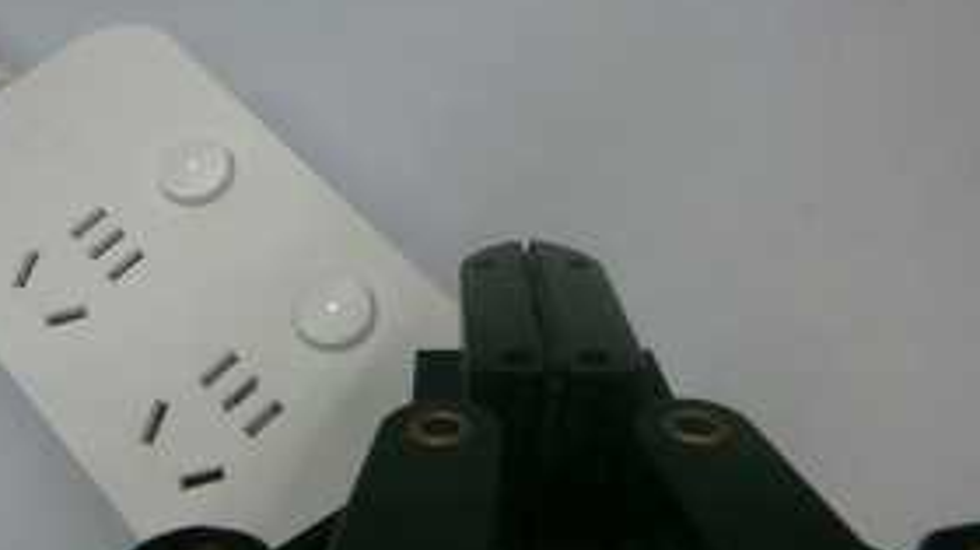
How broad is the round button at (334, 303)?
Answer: 14 mm
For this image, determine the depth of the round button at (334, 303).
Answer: 138 mm
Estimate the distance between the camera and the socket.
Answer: 140 mm
